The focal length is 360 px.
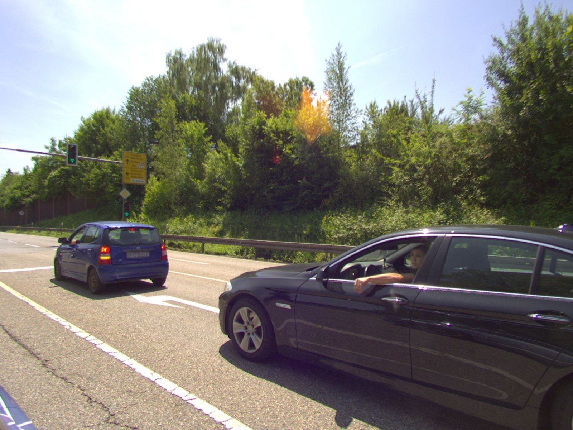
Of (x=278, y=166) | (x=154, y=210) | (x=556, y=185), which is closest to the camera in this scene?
(x=556, y=185)

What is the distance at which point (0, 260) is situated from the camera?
12.7m

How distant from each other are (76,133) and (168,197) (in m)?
27.4

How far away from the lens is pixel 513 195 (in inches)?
506

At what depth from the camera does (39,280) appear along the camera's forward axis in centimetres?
844

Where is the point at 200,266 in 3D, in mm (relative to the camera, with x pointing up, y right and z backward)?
(-1644, -2865, -11816)

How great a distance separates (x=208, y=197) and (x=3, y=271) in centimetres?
1569

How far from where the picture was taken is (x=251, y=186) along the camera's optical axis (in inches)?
925

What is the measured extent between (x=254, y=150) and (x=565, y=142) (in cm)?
1375

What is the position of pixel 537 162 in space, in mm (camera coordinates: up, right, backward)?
(1695, 8265, -11919)

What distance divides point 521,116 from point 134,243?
40.5ft

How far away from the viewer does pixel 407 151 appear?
640 inches

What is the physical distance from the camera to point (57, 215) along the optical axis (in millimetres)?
47625

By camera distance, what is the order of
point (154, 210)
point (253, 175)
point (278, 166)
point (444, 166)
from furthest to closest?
point (154, 210) → point (253, 175) → point (278, 166) → point (444, 166)

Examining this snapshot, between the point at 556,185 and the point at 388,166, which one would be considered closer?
the point at 556,185

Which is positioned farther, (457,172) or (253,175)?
(253,175)

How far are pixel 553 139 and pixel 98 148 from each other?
41914mm

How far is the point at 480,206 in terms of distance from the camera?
1327 centimetres

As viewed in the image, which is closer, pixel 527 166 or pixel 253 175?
pixel 527 166

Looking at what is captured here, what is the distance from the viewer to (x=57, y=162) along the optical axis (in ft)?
165

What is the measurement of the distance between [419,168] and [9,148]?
22.8 metres

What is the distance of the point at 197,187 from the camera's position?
2489 centimetres

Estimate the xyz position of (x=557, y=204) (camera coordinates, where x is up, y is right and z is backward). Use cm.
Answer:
(31, 846, -1132)
